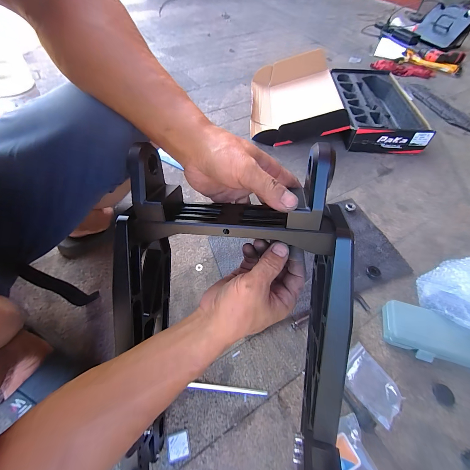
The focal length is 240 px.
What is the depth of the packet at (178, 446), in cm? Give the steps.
Opposite edges: (178, 431), (178, 461)
True size ≈ 4.9 cm
Size in the image = 461 − 431 = 30 px
Distance = focal length × true size ÷ size in the image = 240 × 4.9 ÷ 30 = 39.2 cm
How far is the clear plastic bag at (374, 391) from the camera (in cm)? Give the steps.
Opposite edges: (349, 352), (399, 411)
True size ≈ 14.4 cm
Size in the image = √((399 − 349)² + (411 − 352)²) = 77 px
Distance = focal length × true size ÷ size in the image = 240 × 14.4 ÷ 77 = 44.9 cm
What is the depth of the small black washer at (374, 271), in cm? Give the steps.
Opposite edges: (365, 272), (381, 272)
True size ≈ 3.6 cm
Size in the image = 381 − 365 = 16 px
Distance = focal length × true size ÷ size in the image = 240 × 3.6 ÷ 16 = 54.0 cm
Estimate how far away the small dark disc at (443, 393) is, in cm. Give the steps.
Opposite edges: (435, 383), (451, 406)
True size ≈ 5.2 cm
Size in the image = √((451 − 435)² + (406 − 383)²) = 28 px
Distance = focal length × true size ÷ size in the image = 240 × 5.2 ÷ 28 = 44.6 cm
